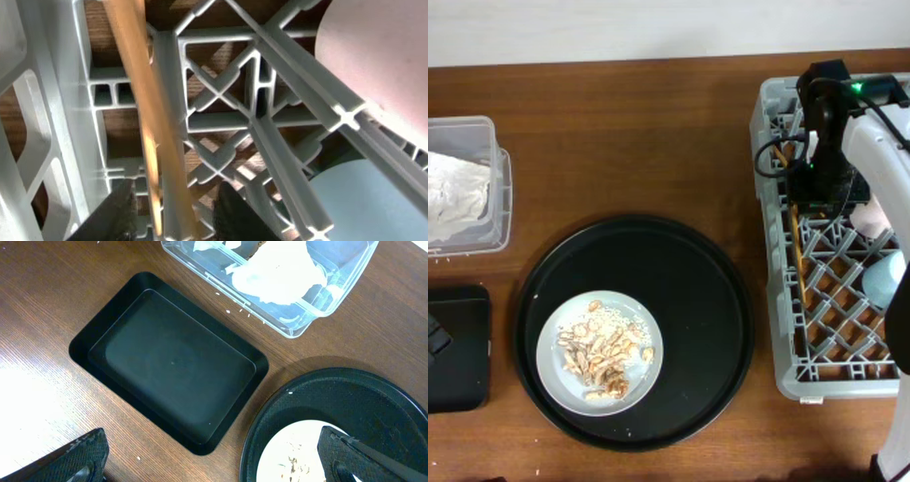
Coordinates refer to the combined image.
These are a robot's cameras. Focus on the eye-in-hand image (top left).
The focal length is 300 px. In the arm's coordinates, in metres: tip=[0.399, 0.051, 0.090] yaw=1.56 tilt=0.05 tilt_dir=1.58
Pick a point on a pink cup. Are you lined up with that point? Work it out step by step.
Pink cup: pixel (409, 38)
Where the gripper would land: (166, 79)
Error right in the image ≈ 0.082 m
Error up in the image ≈ 0.043 m
Image right, in the arm's axes = (cos(yaw), sin(yaw)) = (cos(1.56), sin(1.56)) = (0.011, 1.000)
Image up, in the arm's axes = (-sin(yaw), cos(yaw)) = (-1.000, 0.011)
Move = error right × image right + error up × image up = 0.082 × (0.011, 1.000) + 0.043 × (-1.000, 0.011) = (-0.042, 0.082) m
Target = tip + move = (0.399, 0.051) + (-0.042, 0.082) = (0.357, 0.133) m
Length of the move = √((-0.042)² + 0.082²) = 0.092 m
Lined up (within 0.02 m)? 0.092 ≥ 0.02, so no
